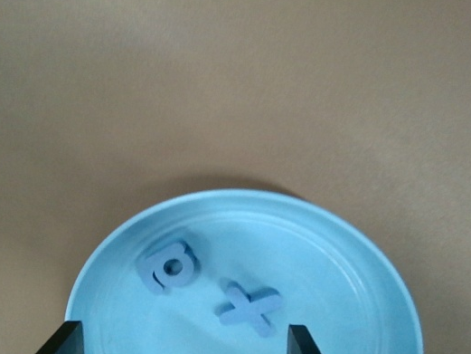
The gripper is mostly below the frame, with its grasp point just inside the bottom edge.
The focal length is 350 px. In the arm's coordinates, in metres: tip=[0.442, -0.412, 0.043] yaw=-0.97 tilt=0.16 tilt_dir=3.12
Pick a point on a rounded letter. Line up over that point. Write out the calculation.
Rounded letter: pixel (168, 266)
Where the gripper would land: (198, 295)
Gap right in the picture ≈ -0.017 m
Gap up in the picture ≈ 0.019 m
Picture right, in the arm's axes = (cos(yaw), sin(yaw)) = (cos(-0.97), sin(-0.97)) = (0.565, -0.825)
Picture up, in the arm's axes = (-sin(yaw), cos(yaw)) = (0.825, 0.565)
Move = gap right × picture right + gap up × picture up = -0.017 × (0.565, -0.825) + 0.019 × (0.825, 0.565) = (0.006, 0.025) m
Target = tip + move = (0.442, -0.412) + (0.006, 0.025) = (0.448, -0.387) m
Distance to move = √(0.006² + 0.025²) = 0.026 m
Lined up before moving (within 0.02 m)? 0.026 ≥ 0.02, so no
